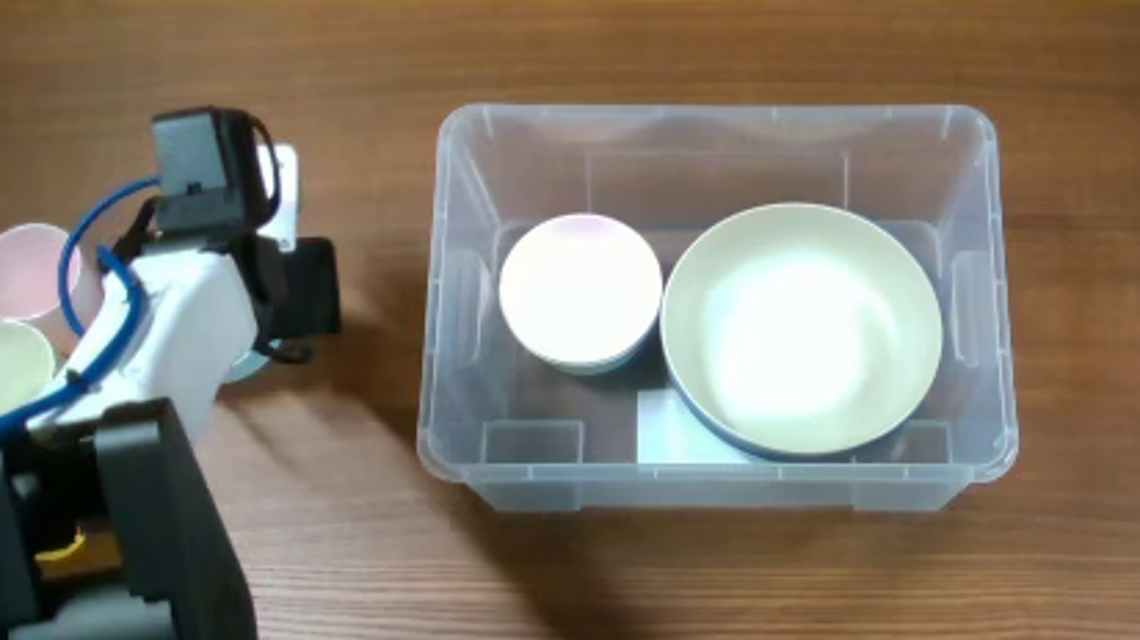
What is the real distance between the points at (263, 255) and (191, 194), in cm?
7.0
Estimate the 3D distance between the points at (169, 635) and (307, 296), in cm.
41.0
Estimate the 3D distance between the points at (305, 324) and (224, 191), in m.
0.147
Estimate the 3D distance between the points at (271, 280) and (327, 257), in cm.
15.8
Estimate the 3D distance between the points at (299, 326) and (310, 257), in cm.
4.7
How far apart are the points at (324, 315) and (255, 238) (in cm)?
17.3
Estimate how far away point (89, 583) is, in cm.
51.1
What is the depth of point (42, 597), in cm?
50.7
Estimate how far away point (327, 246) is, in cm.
85.8
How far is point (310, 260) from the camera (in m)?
0.857
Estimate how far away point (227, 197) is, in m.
0.726
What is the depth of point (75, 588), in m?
0.509
